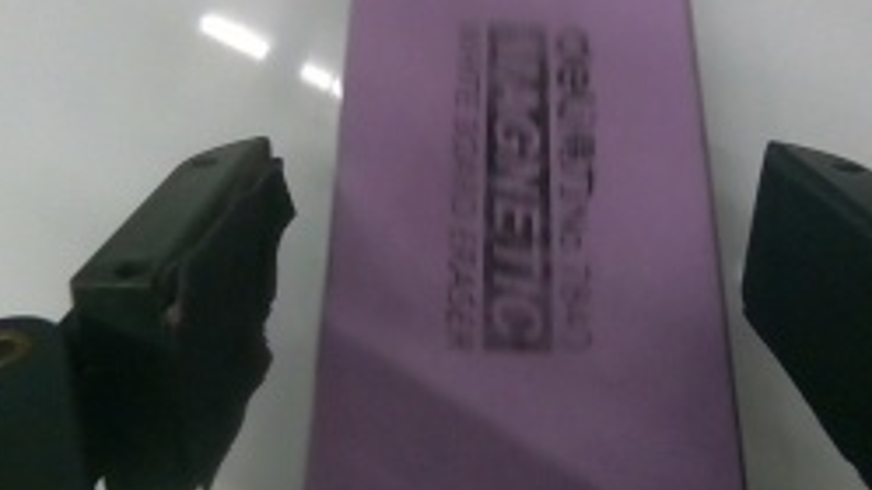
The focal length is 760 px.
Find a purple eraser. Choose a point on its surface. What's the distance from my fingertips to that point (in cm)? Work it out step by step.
Where the fingertips would meet: pixel (496, 212), depth ≈ 11.2 cm
Purple eraser: pixel (523, 449), depth ≈ 7.6 cm
Ahead = object depth − fingertip depth = 7.6 − 11.2 = -3.6 cm
Right of the fingertips ≈ 0.0 cm
Down from the fingertips ≈ 2.1 cm
Total distance = √(ahead² + right² + down²) = √((-3.6)² + 0.0² + 2.1²) = 4.2 cm
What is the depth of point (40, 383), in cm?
6.0
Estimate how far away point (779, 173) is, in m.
0.084
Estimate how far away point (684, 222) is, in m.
0.083
